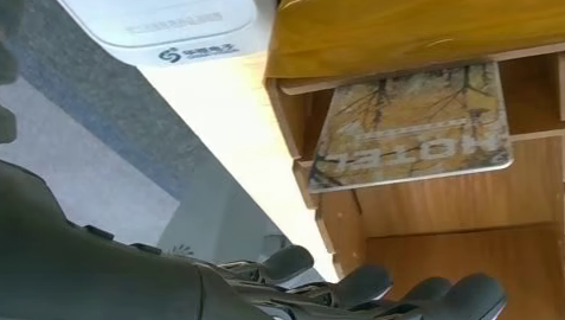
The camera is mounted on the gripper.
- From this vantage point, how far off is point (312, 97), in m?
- Roughly 0.202 metres.
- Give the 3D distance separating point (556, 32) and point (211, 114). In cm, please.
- I get 21.0 centimetres.
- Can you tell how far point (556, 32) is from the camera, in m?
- About 0.144 metres from the camera.
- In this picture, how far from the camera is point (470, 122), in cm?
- The camera is 13.1 centimetres from point (470, 122).
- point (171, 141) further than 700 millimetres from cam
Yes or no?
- yes
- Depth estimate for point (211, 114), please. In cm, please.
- Its depth is about 31.3 centimetres.
